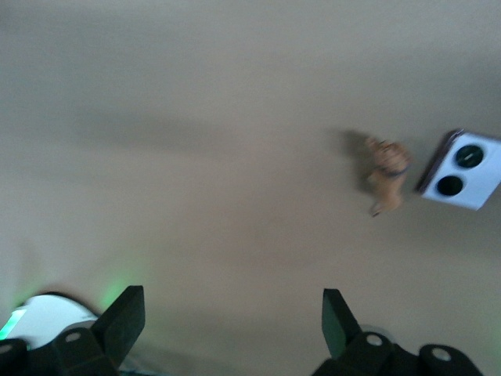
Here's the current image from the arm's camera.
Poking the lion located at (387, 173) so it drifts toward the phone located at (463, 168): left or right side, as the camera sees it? Left
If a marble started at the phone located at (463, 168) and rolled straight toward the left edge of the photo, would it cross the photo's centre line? Yes
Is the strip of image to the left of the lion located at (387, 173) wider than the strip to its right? Yes
